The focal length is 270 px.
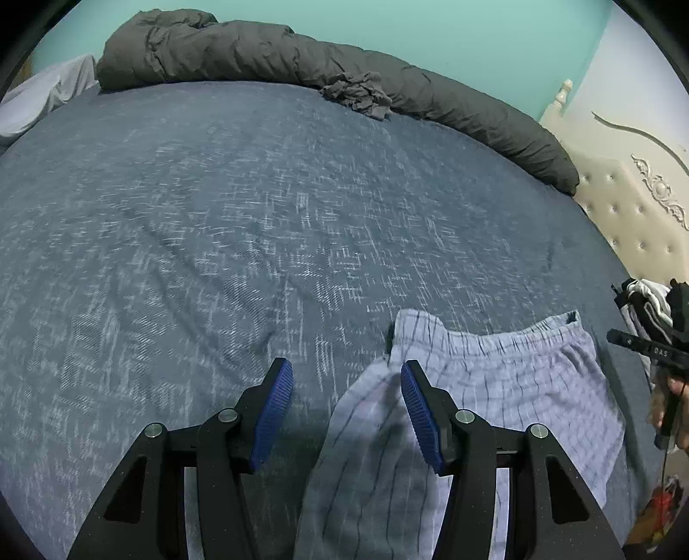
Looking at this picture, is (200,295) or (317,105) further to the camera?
(317,105)

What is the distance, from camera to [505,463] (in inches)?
2.38

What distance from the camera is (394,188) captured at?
0.30m

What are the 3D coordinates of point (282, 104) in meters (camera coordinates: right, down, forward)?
(-0.116, -0.348, 0.392)

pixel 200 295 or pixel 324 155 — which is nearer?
pixel 200 295

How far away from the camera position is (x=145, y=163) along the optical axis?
0.20 meters

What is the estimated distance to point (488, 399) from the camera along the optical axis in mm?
161

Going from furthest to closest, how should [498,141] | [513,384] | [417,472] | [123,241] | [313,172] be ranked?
[498,141] → [313,172] → [513,384] → [123,241] → [417,472]

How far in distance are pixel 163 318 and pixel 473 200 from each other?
0.43 meters

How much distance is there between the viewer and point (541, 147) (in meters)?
0.66

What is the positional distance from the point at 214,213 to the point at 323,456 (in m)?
0.19

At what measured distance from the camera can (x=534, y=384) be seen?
0.18m

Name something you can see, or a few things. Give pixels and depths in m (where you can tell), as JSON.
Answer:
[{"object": "cream tufted headboard", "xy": [637, 216]}, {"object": "plaid shorts", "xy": [508, 388], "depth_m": 0.171}, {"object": "blue bedspread", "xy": [259, 224], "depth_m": 0.194}, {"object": "rolled grey duvet", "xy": [345, 73], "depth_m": 0.447}]

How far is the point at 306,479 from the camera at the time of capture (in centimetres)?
10.9

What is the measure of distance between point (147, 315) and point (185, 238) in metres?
0.07

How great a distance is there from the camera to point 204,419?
108 millimetres

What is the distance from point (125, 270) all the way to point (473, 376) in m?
0.25

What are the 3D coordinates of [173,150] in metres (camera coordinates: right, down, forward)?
(-0.197, -0.161, 0.224)
